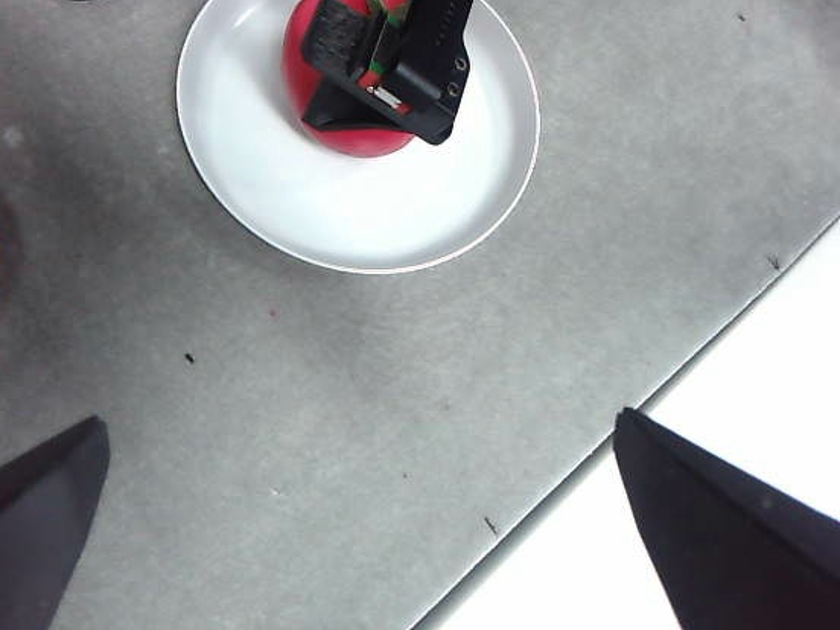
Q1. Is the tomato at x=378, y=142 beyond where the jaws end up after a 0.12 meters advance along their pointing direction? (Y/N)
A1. Y.

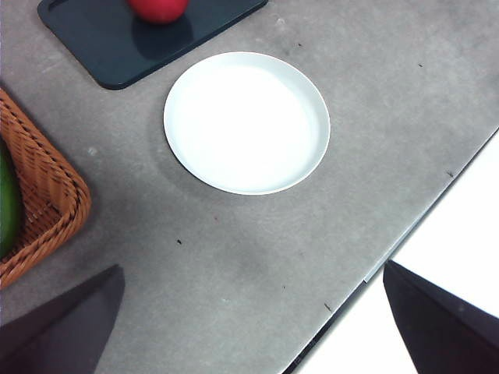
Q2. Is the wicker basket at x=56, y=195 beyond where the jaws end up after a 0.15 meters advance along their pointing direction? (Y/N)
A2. Y.

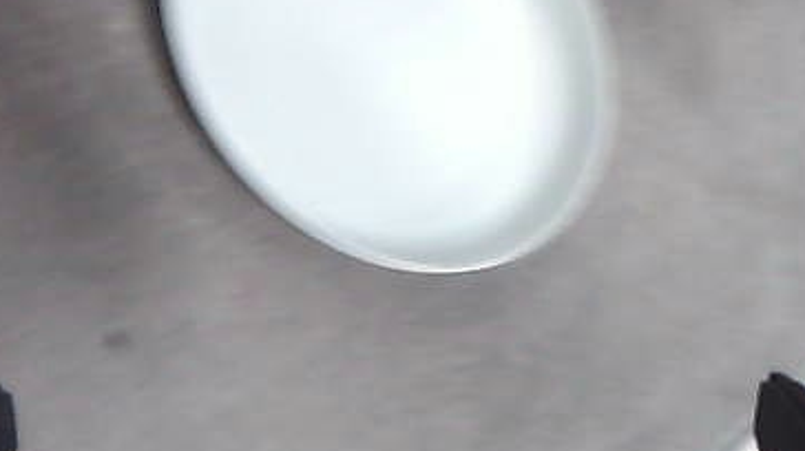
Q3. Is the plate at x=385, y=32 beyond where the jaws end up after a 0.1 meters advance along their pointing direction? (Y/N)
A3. Y.

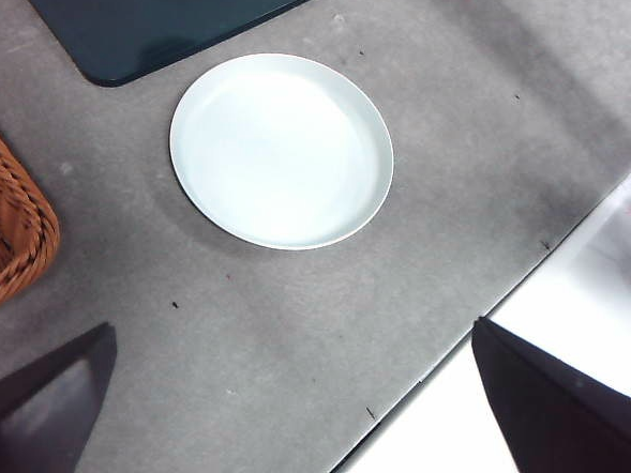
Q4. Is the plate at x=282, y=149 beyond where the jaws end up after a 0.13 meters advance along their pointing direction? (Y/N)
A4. Y.

